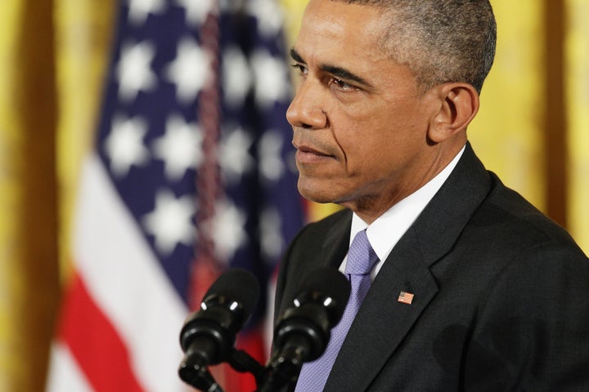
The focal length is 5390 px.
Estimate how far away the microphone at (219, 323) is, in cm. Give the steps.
Edge pixels: (223, 272), (223, 391)
Physical span parallel to the image plane ≈ 15.9 cm
Span in pixels = 391 - 272 = 119 px
Depth = focal length × physical span / span in pixels = 5390 × 15.9 / 119 = 720.2 cm
